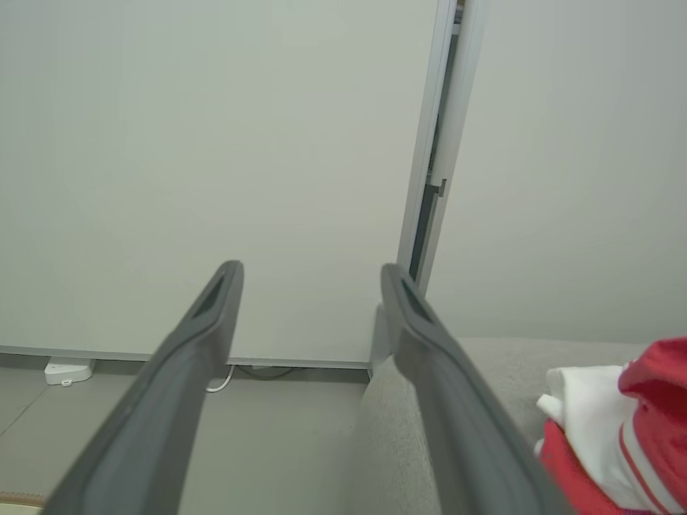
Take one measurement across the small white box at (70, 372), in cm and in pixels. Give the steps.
Physical span ≈ 9.7 cm
Edges: (45, 371), (91, 373)
Span in the image = sqrt((91 - 45)^2 + (373 - 371)^2) = 46 px
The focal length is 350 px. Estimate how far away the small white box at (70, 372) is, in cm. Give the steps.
Distance from the camera = focal length * physical span / span in the image = 350 * 9.7 / 46 = 73.8 cm
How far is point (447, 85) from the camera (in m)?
0.580
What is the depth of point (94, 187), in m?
0.627
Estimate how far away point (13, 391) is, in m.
0.739
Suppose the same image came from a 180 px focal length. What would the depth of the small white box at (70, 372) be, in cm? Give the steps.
Distance from the camera = focal length * physical span / span in the image = 180 * 9.7 / 46 = 38.0 cm
